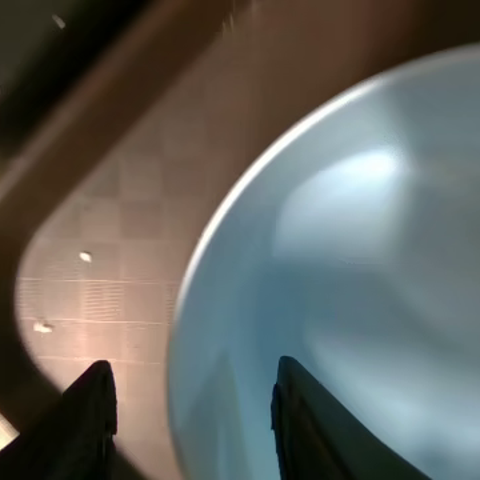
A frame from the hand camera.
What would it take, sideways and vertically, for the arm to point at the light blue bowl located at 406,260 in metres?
right 0.059 m and up 0.017 m

